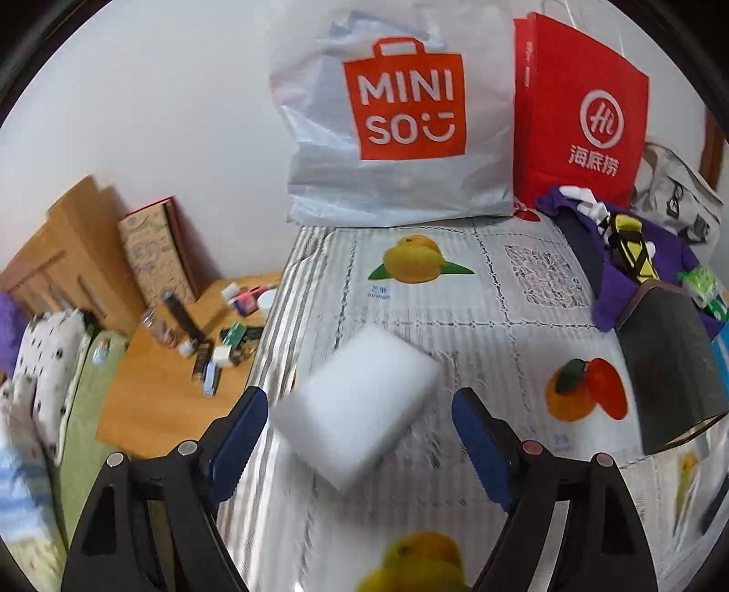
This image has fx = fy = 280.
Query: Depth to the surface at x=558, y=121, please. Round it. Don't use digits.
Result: Twenty-one centimetres.
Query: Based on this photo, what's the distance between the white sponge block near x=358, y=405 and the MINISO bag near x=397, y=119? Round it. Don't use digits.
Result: Twenty centimetres.
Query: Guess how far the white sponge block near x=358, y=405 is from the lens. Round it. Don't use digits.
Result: Thirteen centimetres.
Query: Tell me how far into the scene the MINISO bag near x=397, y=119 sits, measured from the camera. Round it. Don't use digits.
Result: Seventeen centimetres.
